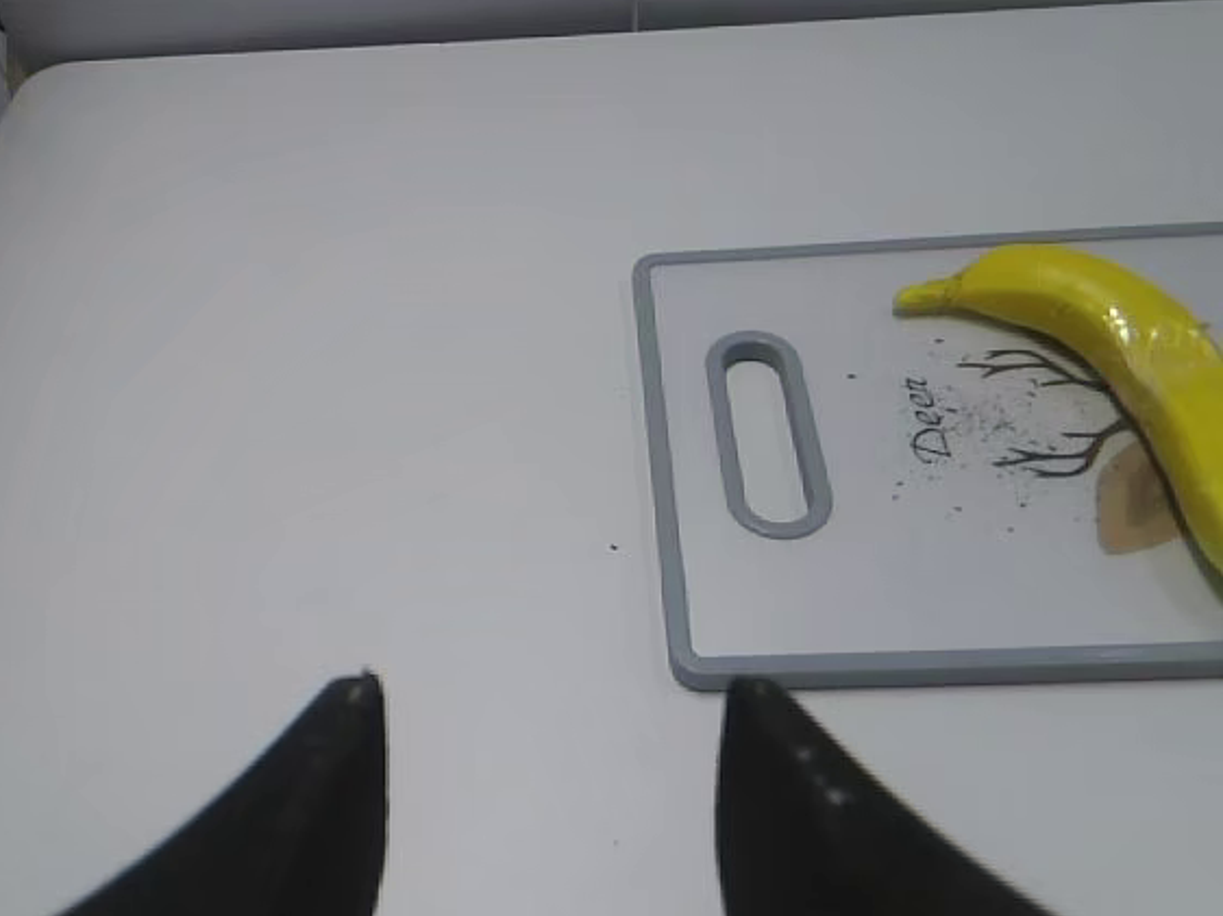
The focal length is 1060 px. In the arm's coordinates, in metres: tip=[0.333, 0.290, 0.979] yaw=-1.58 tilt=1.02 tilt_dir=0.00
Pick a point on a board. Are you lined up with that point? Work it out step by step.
Board: at (875, 616)
Spot straight below the gripper: below the image
Error right in the image ≈ 0.115 m
Error up in the image ≈ 0.146 m
Image right, in the arm's axes = (cos(yaw), sin(yaw)) = (cos(-1.58), sin(-1.58)) = (-0.009, -1.000)
Image up, in the arm's axes = (-sin(yaw), cos(yaw)) = (1.000, -0.009)
Move = error right × image right + error up × image up = 0.115 × (-0.009, -1.000) + 0.146 × (1.000, -0.009) = (0.145, -0.116) m
Goal = tip + move = (0.333, 0.290) + (0.145, -0.116) = (0.478, 0.174) m
Distance to move = √(0.145² + (-0.116)²) = 0.186 m
Lined up (within 0.02 m)? 0.186 ≥ 0.02, so no
